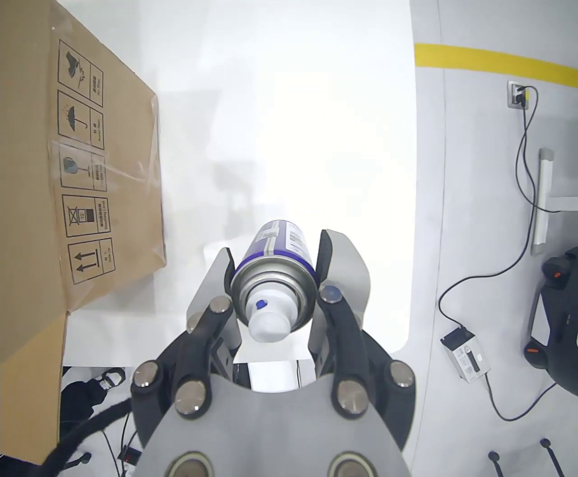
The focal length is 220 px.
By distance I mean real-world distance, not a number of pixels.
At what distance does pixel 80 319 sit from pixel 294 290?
0.411 metres

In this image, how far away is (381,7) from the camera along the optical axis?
25.9cm

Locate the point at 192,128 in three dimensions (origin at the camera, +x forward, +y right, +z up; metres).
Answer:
(0.287, -0.122, 0.145)

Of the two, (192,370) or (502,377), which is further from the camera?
(502,377)

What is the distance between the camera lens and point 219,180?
0.980ft

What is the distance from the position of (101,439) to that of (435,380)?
173.7 centimetres

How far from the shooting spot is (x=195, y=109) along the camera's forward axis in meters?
0.283

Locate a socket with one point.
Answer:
[513,93]

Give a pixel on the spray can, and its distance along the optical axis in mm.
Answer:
(277,264), 100 mm

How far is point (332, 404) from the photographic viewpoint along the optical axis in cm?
5.5

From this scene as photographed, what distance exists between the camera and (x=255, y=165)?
0.967 ft

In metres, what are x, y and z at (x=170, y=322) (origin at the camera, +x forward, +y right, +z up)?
(0.330, -0.172, -0.132)

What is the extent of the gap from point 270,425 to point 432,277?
44.67 inches

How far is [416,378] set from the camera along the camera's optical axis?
101.9 cm

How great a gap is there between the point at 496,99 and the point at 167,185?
4.431 ft

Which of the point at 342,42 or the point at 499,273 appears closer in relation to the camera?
the point at 342,42

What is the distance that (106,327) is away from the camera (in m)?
0.329

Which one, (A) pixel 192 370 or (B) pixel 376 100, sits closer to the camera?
(A) pixel 192 370

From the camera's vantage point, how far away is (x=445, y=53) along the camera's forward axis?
2.755ft
